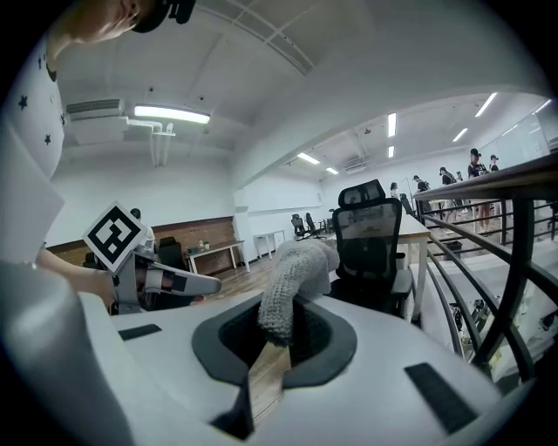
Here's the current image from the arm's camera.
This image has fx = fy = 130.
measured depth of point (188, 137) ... 2.17 m
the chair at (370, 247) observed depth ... 0.77 m
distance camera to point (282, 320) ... 0.08 m
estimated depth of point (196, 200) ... 2.77 m
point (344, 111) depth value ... 1.35 m
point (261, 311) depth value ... 0.08 m
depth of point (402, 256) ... 1.34 m
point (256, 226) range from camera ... 3.93 m
